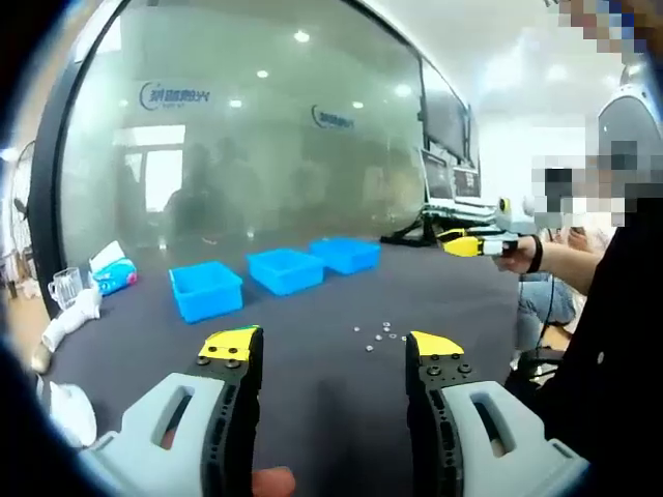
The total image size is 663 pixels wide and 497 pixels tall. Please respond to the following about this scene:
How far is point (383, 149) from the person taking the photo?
3.543 ft

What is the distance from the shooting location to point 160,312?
0.285 meters

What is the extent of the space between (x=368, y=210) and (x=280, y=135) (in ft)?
1.818

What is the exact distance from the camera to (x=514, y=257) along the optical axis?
28.5 cm

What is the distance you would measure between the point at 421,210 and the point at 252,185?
0.638m

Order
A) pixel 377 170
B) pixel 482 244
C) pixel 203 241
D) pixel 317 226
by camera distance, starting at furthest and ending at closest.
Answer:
pixel 377 170 > pixel 317 226 > pixel 203 241 > pixel 482 244

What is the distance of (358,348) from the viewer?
245mm

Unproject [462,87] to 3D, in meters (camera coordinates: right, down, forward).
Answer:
(1.514, -1.864, 1.877)

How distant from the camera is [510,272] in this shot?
0.445 m

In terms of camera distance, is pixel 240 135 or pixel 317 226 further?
pixel 317 226

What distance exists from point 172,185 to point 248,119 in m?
0.319

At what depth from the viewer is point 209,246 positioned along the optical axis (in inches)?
22.95

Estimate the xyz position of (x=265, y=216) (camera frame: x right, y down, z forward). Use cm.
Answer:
(-24.2, -7.8, 70.4)

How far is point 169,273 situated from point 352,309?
512mm

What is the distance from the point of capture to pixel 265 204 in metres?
0.695

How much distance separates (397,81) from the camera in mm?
1106

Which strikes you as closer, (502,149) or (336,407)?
(336,407)
